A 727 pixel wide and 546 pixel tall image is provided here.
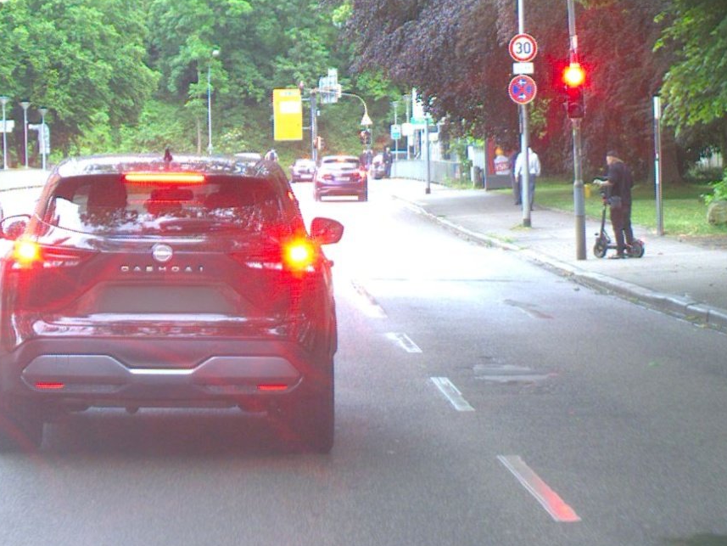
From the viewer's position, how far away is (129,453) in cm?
1543

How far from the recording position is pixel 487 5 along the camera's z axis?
3022 inches

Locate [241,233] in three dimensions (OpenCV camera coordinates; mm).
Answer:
(-613, -195, 14596)

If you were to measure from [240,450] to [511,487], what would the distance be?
197 centimetres

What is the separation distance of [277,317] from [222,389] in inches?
17.8

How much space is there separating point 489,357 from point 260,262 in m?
9.28

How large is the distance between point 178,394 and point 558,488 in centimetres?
196

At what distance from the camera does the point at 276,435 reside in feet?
47.7

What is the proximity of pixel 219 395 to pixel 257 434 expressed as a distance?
0.32 metres

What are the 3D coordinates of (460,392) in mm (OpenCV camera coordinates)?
(659, 808, 19878)

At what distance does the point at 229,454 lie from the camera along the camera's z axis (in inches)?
625

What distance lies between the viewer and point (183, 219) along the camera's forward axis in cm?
1462

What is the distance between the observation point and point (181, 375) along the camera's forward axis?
47.6 feet

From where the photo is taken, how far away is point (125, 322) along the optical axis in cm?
1454

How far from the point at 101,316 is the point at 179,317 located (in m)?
0.39

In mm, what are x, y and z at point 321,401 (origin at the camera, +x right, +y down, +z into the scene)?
(-209, 639, 14615)

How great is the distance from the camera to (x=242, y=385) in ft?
47.7

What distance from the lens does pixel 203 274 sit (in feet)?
47.3
